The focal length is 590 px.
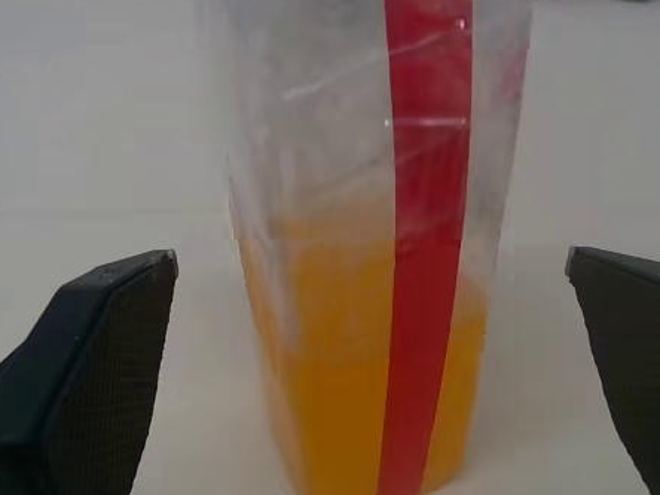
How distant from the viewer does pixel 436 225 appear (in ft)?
0.33

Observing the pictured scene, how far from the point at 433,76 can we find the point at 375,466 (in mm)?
87

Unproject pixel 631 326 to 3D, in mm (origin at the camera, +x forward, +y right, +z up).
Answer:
(85, 43, -11)

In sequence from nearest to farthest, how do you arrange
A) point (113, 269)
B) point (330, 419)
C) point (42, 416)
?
point (42, 416) < point (113, 269) < point (330, 419)

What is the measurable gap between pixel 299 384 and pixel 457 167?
0.05 m

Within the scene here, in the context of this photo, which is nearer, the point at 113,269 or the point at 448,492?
the point at 113,269

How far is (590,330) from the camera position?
0.10 m

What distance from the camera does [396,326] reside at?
0.11m

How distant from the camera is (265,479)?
5.94 inches

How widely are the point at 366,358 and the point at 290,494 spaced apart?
0.06 m

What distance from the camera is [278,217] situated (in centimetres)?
9.5

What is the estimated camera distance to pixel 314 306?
10.3 cm

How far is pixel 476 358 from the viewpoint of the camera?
128mm

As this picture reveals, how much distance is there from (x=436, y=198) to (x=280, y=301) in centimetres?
3.2

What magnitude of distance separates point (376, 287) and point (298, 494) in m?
0.07

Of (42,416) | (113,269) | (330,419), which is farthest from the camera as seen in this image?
(330,419)

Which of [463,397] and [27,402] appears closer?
[27,402]

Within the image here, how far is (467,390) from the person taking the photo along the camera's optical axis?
0.13m

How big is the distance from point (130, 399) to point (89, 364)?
1.4 centimetres

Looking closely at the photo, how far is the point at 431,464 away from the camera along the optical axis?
13.9 centimetres

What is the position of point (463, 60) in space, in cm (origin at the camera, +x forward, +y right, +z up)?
(8.7, 2.0, 2.8)

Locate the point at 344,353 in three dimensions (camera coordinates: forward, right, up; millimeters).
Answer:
(109, 3, -19)

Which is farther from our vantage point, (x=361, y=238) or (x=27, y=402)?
(x=361, y=238)
